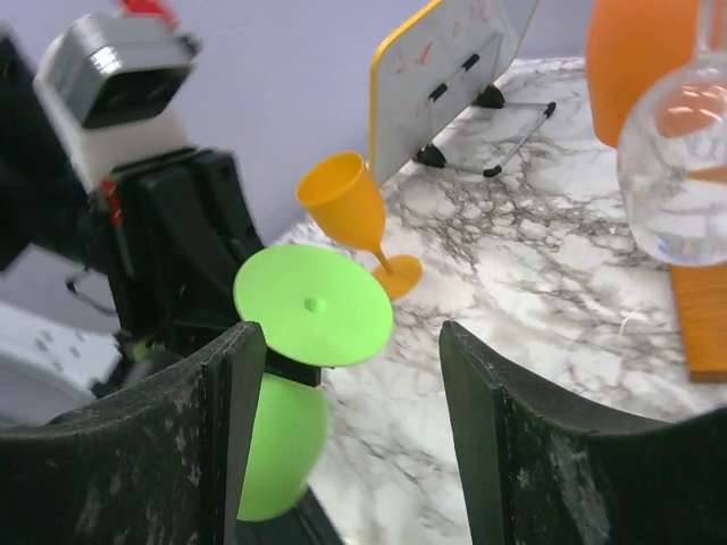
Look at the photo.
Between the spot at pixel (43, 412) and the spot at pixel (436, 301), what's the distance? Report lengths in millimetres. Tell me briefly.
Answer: They're about 649 mm apart.
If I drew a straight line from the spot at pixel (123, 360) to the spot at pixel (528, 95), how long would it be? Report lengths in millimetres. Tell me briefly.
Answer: Roughly 675 mm in a straight line.
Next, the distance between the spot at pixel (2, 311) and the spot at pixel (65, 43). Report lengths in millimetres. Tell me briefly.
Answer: Estimated: 377 mm.
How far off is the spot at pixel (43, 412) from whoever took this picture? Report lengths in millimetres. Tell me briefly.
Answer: The depth is 697 mm.
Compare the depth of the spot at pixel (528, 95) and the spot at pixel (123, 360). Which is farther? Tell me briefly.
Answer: It's the spot at pixel (528, 95).
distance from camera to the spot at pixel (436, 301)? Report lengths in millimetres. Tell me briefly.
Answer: I'd estimate 509 mm.
